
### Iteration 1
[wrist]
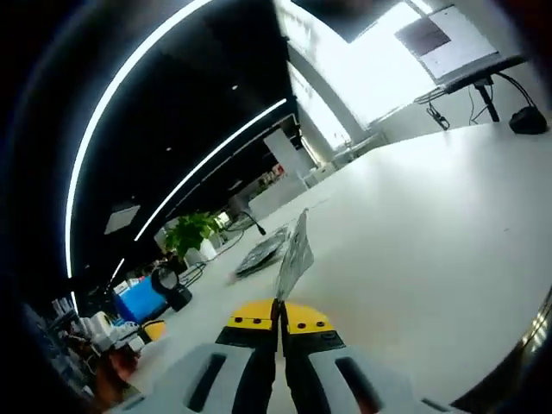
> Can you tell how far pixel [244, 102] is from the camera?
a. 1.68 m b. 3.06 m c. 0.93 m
b.
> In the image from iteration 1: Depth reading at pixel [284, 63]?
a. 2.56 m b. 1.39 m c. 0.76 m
a.

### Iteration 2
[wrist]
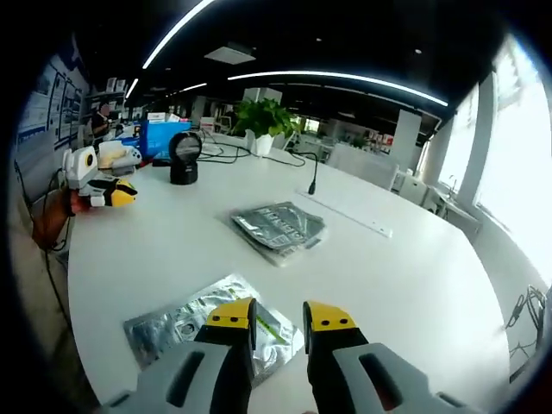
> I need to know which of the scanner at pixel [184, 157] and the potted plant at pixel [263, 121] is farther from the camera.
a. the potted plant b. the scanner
a.
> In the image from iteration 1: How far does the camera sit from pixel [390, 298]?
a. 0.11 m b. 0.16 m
a.
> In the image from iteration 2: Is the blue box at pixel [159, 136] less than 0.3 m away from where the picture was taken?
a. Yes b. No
b.
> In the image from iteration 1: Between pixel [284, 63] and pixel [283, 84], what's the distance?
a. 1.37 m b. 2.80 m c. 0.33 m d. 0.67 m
d.
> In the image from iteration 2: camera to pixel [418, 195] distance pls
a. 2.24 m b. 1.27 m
a.
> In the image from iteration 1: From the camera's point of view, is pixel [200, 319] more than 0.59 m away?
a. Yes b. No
b.
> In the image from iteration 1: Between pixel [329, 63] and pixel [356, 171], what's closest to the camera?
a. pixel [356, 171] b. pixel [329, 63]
a.
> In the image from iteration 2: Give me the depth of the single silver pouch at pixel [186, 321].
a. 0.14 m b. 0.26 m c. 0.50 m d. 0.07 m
a.
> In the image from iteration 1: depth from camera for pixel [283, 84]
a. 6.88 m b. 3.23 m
b.
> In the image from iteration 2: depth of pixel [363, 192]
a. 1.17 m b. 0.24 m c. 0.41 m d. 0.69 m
d.
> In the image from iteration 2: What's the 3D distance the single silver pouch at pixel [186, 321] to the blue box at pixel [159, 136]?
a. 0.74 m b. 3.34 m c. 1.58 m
a.
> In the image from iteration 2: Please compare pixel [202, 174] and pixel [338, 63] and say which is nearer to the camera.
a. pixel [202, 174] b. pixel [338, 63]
a.
